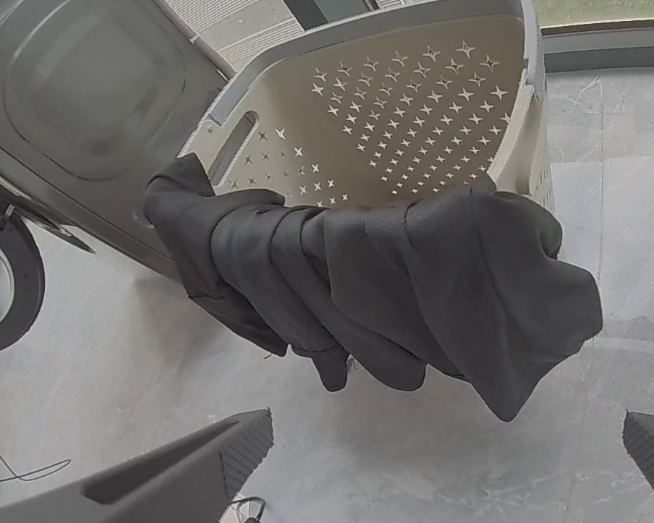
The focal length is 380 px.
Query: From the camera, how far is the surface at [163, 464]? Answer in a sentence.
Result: The surface at [163, 464] lies at roughly 7.6 cm from the camera.
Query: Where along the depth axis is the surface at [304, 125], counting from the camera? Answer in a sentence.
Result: In this image, the depth of the surface at [304, 125] is roughly 53.3 cm.
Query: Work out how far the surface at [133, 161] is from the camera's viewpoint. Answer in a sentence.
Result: The camera is separated from the surface at [133, 161] by 61.9 cm.
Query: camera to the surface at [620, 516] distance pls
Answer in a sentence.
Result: From the lens, the surface at [620, 516] is about 29.7 cm away.
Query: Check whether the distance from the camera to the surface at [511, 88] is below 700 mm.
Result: Yes.
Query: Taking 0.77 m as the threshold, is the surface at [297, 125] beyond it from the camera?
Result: No.
